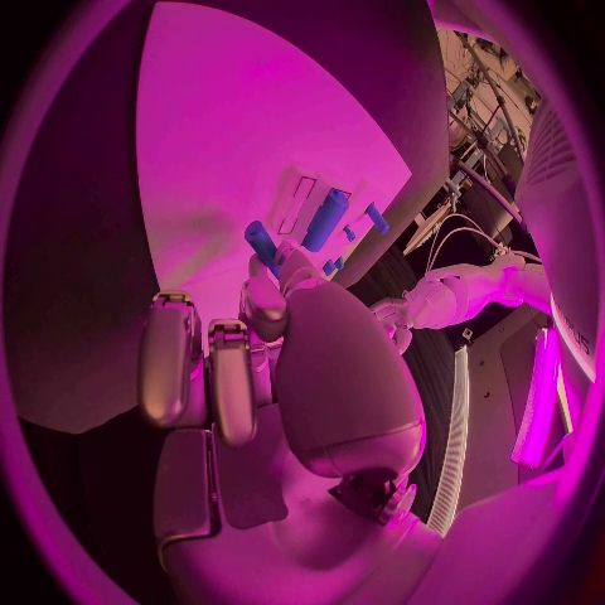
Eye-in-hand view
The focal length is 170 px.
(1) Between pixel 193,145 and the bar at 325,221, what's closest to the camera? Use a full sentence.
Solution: Of pixel 193,145 and the bar at 325,221, the one in front from the camera's view is pixel 193,145.
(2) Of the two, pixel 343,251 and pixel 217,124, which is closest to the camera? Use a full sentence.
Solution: Of pixel 343,251 and pixel 217,124, the shallower in depth is pixel 217,124.
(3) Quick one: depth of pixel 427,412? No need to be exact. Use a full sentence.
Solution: The camera sees pixel 427,412 at a depth of 130 cm.
